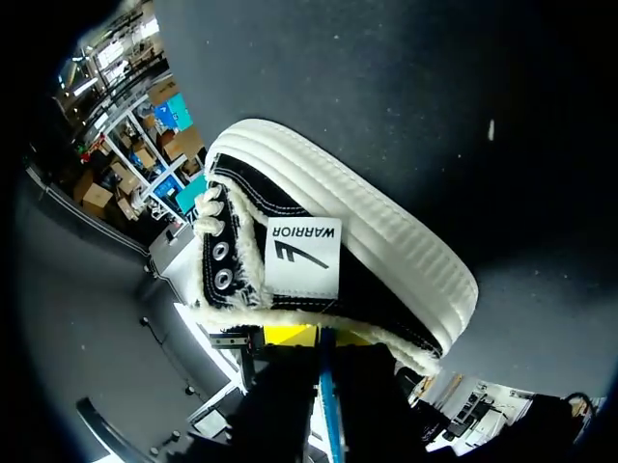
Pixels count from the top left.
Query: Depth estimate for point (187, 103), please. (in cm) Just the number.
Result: 24.5
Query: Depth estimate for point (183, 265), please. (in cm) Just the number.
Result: 311.9
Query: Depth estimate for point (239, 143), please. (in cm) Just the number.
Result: 12.0
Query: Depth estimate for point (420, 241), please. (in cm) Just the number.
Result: 9.0
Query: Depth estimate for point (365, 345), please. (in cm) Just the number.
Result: 7.9
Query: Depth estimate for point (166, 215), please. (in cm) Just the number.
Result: 280.0
